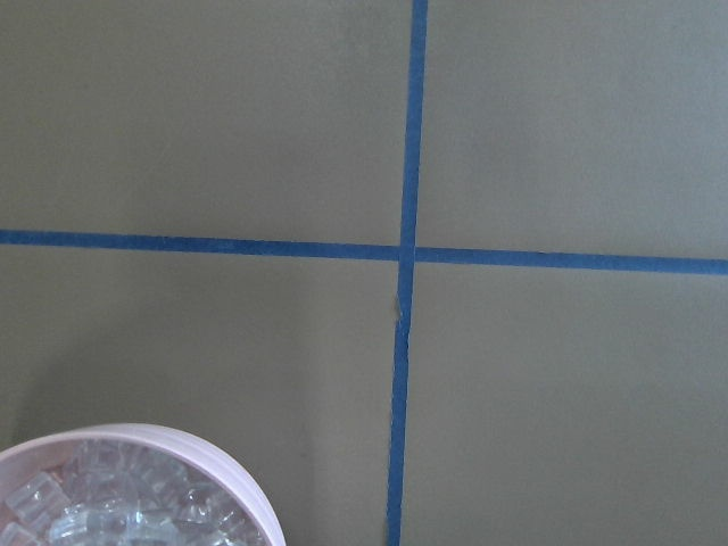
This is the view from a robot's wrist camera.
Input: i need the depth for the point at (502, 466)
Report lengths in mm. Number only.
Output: 354
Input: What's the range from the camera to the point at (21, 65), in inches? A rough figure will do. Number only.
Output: 14
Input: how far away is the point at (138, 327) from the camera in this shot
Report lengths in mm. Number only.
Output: 355
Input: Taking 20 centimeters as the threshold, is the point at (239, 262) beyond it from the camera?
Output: yes
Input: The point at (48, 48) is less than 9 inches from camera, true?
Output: no
